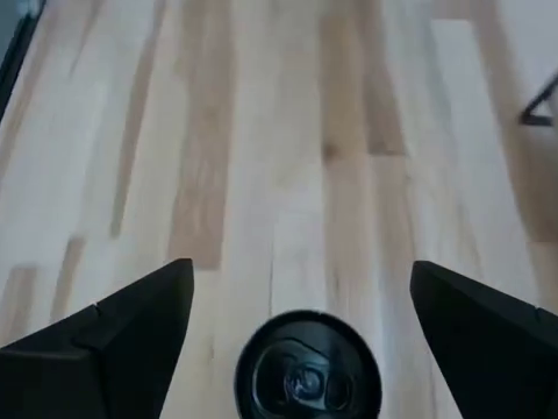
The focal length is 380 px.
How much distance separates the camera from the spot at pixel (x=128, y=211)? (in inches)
13.3 in.
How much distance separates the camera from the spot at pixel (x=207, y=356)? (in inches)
11.4 in.
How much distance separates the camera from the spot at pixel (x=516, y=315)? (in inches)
2.8 in.
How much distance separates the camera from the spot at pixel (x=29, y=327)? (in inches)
11.7 in.
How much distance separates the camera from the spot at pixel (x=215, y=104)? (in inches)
15.2 in.
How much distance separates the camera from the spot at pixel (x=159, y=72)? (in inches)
15.8 in.
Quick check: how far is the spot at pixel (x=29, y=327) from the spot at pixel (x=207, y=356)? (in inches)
5.8 in.
